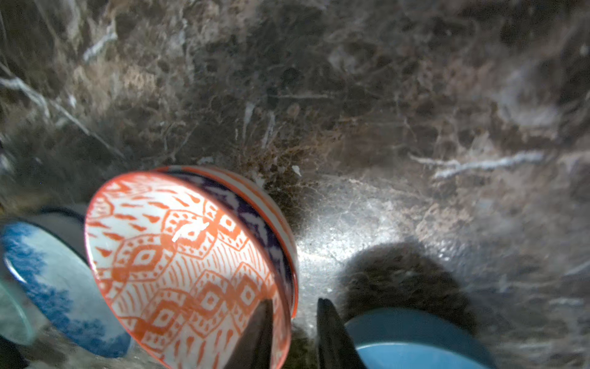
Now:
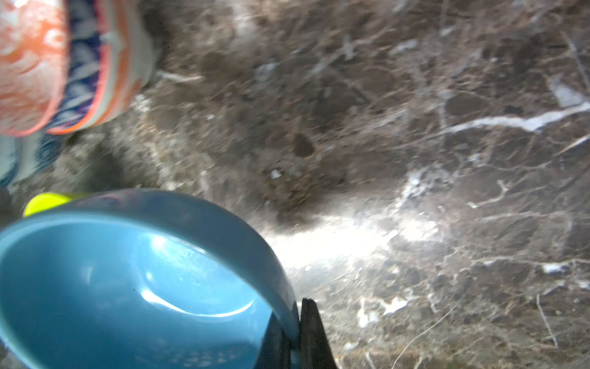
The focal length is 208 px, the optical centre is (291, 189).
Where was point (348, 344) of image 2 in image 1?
out of view
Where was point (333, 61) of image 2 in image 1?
[484, 290]
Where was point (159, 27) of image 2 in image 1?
[286, 208]
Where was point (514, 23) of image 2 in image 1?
out of view
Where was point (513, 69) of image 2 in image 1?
out of view
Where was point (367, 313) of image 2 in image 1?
out of view
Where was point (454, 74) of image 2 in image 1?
out of view
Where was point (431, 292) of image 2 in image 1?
out of view
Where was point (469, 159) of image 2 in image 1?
out of view
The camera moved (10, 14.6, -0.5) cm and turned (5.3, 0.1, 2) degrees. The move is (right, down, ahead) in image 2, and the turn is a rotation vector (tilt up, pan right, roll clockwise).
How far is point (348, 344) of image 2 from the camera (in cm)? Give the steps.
Same point in image 1: out of view, so can't triangulate
Depth ≈ 18.5 cm
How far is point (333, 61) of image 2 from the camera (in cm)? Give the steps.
Same point in image 1: (484, 290)
Lens distortion: small, but non-square pixels can throw off triangulation
Depth ≈ 13.4 cm
